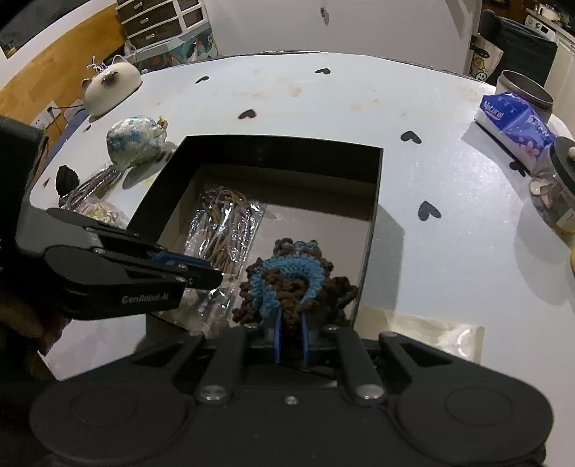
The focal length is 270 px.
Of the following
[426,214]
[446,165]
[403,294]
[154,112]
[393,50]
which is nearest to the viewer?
[403,294]

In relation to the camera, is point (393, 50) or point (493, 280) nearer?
point (493, 280)

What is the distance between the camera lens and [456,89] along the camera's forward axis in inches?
13.55

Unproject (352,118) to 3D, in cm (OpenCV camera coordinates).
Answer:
(8.1, -17.9, 32.9)

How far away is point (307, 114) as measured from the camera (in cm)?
34.6

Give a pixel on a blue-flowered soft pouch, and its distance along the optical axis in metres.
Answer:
(135, 144), 0.308 metres

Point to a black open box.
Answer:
(374, 201)

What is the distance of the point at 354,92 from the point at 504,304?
35.9 cm

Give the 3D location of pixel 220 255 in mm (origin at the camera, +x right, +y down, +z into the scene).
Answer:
(-69, 6, 250)

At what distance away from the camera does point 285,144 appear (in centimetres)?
23.1

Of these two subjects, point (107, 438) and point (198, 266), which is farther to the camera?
point (198, 266)

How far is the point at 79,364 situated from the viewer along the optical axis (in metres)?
0.219

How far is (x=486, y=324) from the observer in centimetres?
18.5

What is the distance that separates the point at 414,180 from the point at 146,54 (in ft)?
4.071

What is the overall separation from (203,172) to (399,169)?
0.223 metres

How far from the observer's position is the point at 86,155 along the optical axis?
430 millimetres

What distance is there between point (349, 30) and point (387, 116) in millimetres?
865

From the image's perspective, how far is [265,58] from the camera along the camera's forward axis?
472mm

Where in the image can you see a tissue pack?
(514, 122)

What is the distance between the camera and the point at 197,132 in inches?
14.53
